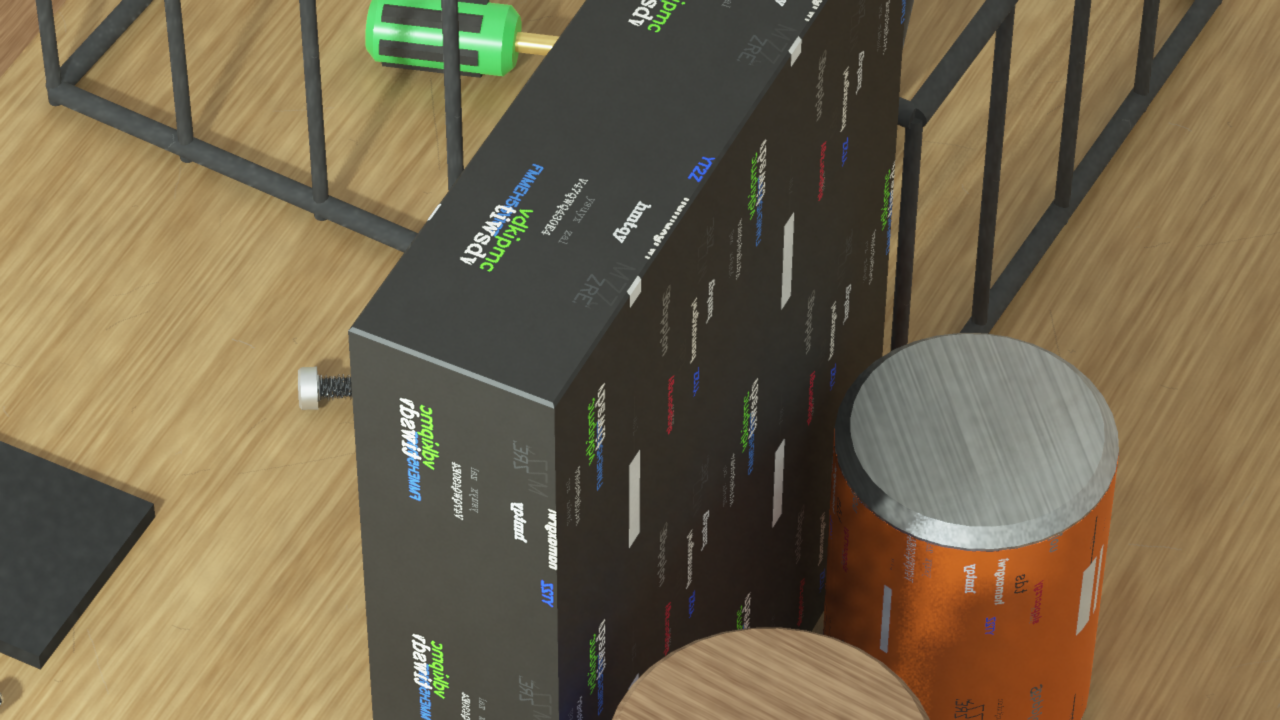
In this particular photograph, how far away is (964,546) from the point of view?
1187 mm

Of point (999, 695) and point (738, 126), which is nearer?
point (738, 126)

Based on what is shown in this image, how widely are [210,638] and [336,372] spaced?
0.340 ft

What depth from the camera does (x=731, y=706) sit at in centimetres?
110.3

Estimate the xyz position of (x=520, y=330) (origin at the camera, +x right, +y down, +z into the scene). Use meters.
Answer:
(-0.027, -0.007, 1.036)

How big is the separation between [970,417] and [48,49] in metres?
0.356

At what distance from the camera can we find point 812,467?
1.242 meters

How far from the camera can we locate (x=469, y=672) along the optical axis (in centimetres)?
110.9

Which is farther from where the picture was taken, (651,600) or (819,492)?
(819,492)

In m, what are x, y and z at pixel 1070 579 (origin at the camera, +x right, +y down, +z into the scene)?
(0.112, 0.057, 1.211)

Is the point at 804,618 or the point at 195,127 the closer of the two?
the point at 804,618

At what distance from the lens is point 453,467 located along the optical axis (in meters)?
1.054

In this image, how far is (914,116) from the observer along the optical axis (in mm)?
1239

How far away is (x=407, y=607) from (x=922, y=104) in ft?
0.744

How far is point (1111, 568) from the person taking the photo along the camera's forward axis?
132.0 cm

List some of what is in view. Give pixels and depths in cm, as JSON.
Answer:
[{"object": "screwdriver", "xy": [420, 42], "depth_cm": 143.5}]

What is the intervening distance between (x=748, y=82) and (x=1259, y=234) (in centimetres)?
35.8

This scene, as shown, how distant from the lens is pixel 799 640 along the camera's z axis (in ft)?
3.661
